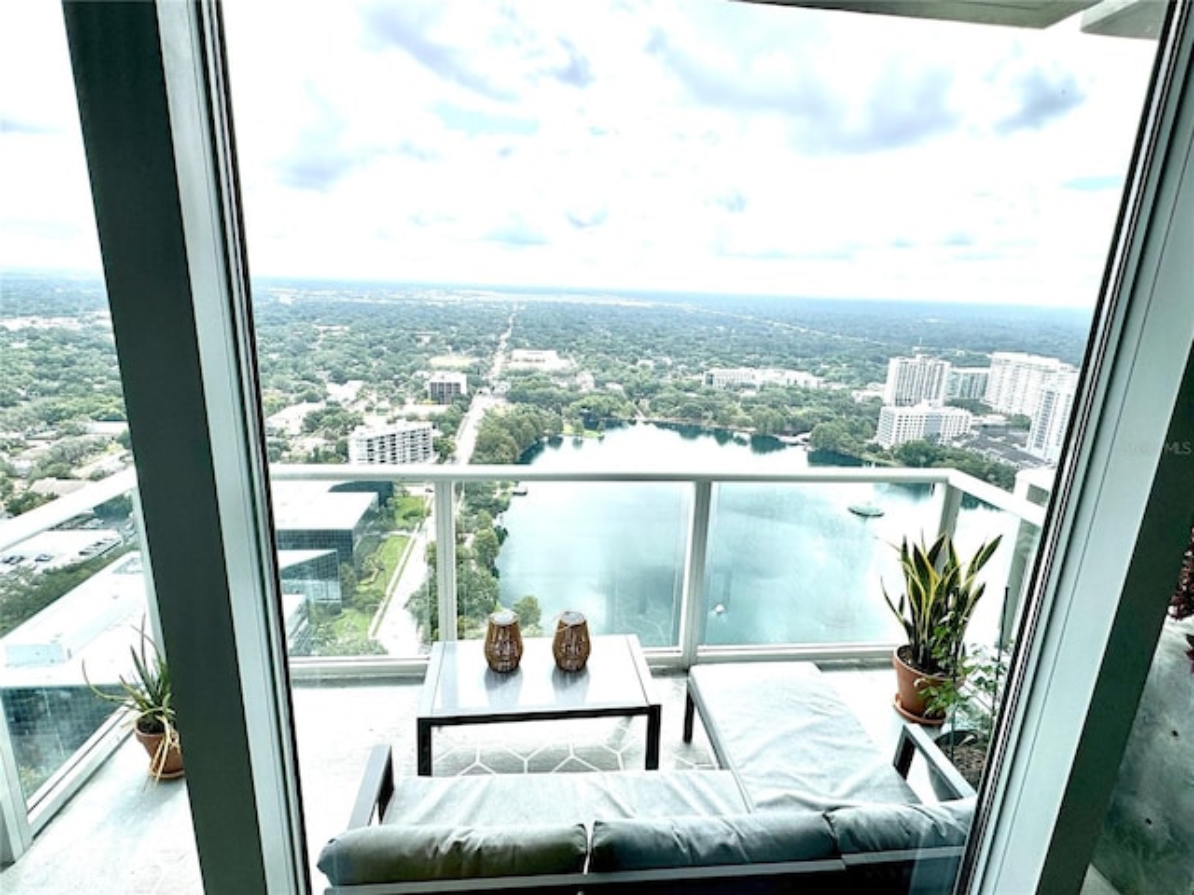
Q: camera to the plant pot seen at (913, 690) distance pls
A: 3.08 meters
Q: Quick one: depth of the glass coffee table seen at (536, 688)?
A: 3.03 meters
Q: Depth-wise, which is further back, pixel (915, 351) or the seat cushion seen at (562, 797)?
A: the seat cushion seen at (562, 797)
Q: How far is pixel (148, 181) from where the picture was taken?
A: 1.06 meters
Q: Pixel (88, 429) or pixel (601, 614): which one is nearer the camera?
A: pixel (88, 429)
